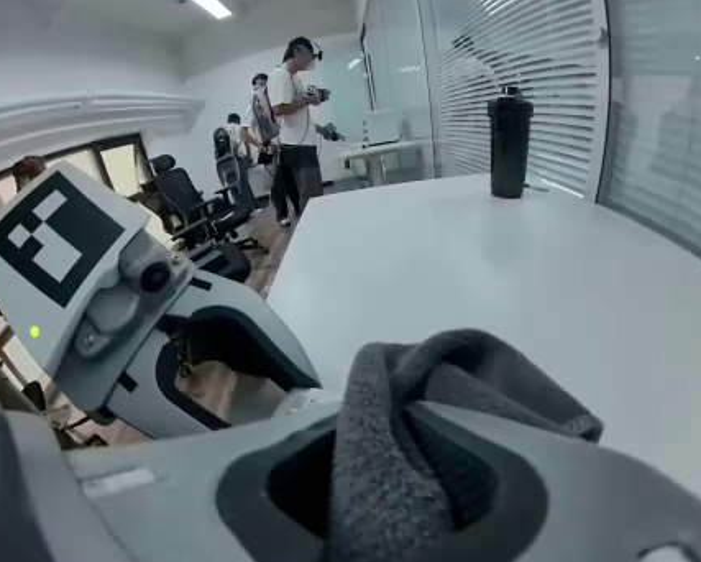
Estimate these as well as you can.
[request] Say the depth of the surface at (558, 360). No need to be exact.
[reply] Around 6 inches.
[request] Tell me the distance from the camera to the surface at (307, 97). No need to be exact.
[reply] Around 67 inches.
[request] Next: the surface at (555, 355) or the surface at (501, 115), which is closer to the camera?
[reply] The surface at (555, 355).
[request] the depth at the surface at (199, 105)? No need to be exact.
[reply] Around 139 inches.
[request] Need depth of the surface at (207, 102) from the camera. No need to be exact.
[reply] Around 139 inches.
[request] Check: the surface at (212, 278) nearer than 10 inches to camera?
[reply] Yes.
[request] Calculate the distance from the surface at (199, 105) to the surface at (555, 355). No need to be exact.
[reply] Around 212 inches.
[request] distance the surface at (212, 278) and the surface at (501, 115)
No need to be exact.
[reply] Around 19 inches.
